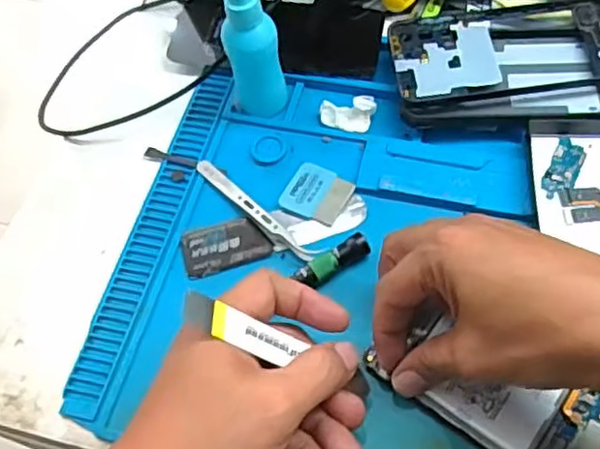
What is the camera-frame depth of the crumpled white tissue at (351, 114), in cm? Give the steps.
Opposite edges: (318, 110), (376, 110)
Physical size parallel to the image plane: about 4.0 cm
Size in the image = 376 - 318 = 58 px
Focal length: about 640 px
Distance from the camera = focal length * physical size / size in the image = 640 * 4.0 / 58 = 44.1 cm
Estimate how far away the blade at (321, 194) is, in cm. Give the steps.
Opposite edges: (291, 179), (345, 209)
Physical size parallel to the image plane: about 4.1 cm
Size in the image = sqrt((345 - 291)^2 + (209 - 179)^2) = 62 px
Distance from the camera = focal length * physical size / size in the image = 640 * 4.1 / 62 = 42.3 cm
